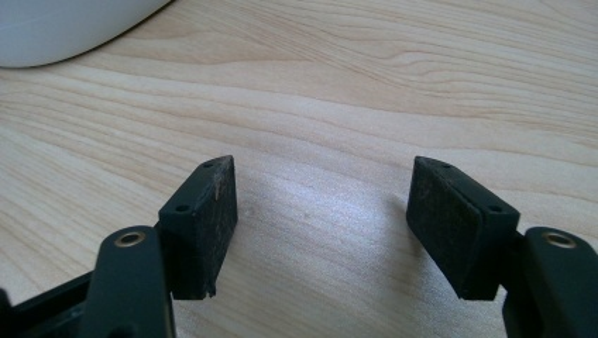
**Going by depth from the camera, is the surface at (219, 283) the nearer one relative to the surface at (536, 16)? True or false?**
true

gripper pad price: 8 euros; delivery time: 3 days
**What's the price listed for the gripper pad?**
8 euros

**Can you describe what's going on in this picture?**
Two black gripper fingers are held open over a light, wood-grained surface, with nothing between them. Part of a smooth, pale object shows at the upper left, and light reflects off the surface in the middle.

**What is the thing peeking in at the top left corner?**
A smooth, whitish object with a rounded edge

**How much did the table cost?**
I can't tell the price of the table from a photo.

